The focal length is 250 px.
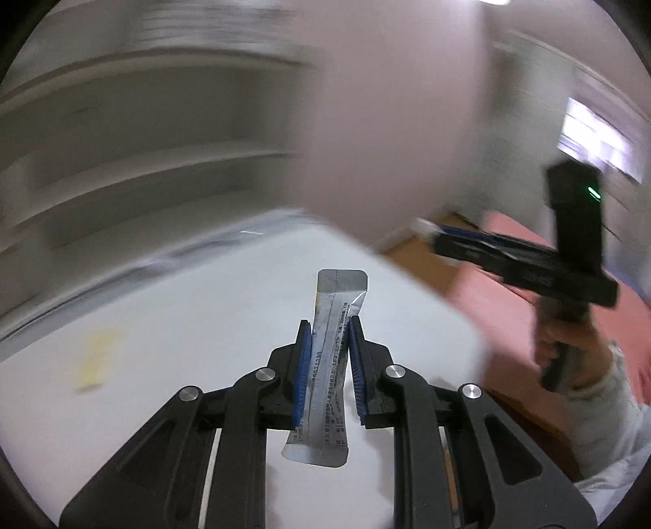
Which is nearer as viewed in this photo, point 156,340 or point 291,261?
point 156,340

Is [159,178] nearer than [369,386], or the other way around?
[369,386]

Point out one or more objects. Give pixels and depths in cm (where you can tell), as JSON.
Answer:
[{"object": "white table", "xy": [183, 325], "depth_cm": 23.1}, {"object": "yellow scrap", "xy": [96, 360]}, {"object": "silver sachet wrapper", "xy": [330, 358], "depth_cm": 10.7}]

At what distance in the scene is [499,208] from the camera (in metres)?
2.214

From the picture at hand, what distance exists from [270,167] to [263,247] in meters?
0.179

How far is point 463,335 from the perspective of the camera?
30.6cm

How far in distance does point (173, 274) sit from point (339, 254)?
0.249 m

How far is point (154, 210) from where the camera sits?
37.8cm

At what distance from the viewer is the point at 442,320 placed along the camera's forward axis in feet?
1.059

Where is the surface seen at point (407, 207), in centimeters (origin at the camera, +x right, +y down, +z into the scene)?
(51.4, -38.0, 145.9)

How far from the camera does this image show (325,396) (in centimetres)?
9.8

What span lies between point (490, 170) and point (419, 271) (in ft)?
5.637

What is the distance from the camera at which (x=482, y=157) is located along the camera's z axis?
6.969 feet

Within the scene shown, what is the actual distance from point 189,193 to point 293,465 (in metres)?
0.474

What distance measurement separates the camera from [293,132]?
1.233ft

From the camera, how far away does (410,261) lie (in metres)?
1.617

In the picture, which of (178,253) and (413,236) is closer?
(178,253)

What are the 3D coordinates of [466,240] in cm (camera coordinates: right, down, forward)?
(10.7, -2.1, 16.5)
